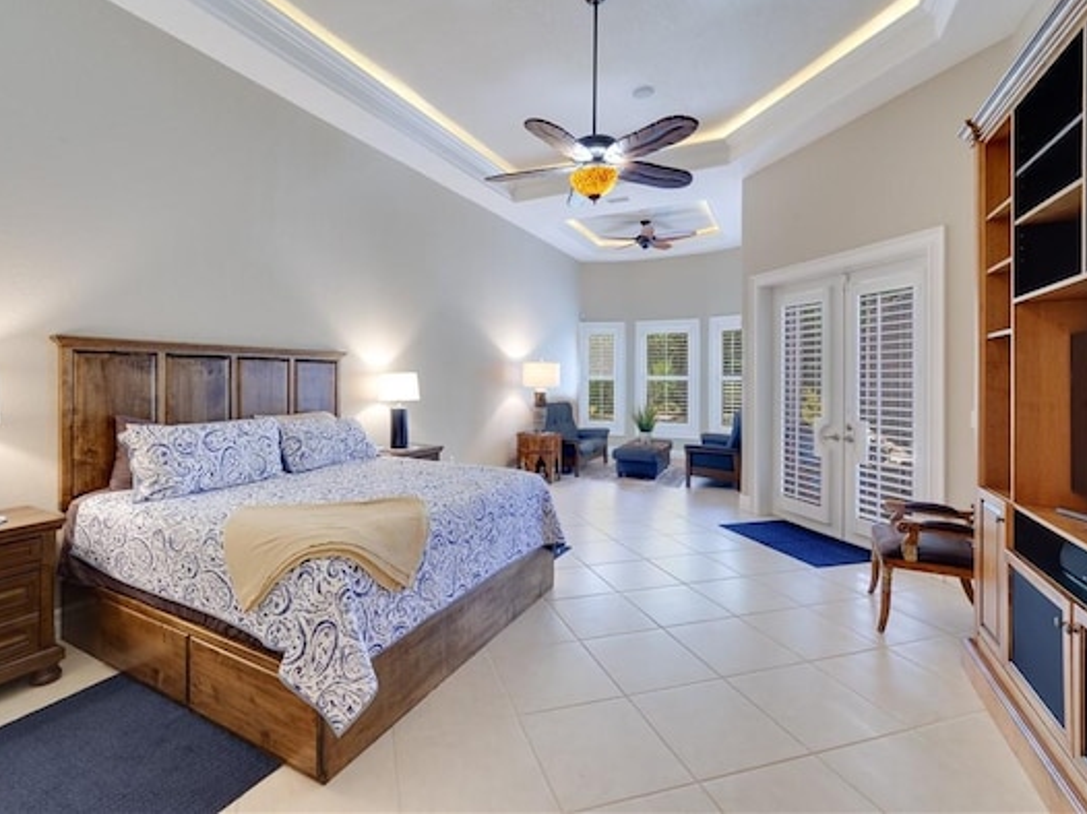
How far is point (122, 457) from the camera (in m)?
2.873
